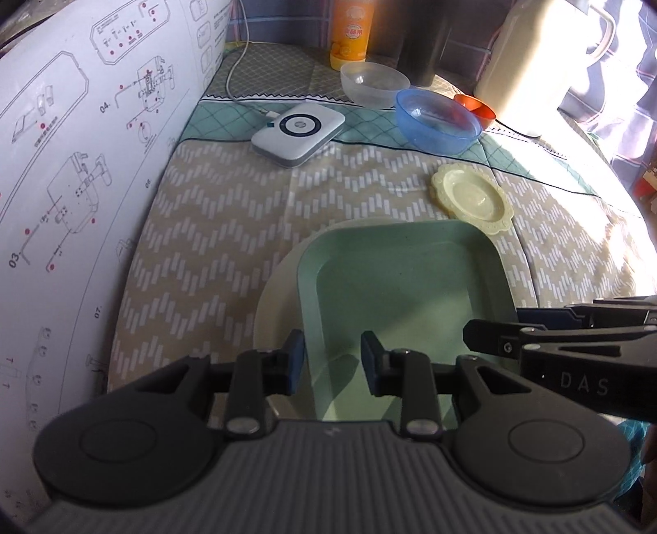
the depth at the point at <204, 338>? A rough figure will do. 20cm
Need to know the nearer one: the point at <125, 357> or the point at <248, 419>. the point at <248, 419>
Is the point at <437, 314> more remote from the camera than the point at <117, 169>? no
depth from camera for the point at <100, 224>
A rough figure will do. 20cm
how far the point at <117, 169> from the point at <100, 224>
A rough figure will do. 5cm
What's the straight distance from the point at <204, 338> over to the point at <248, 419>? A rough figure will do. 15cm
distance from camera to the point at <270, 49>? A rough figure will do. 41cm
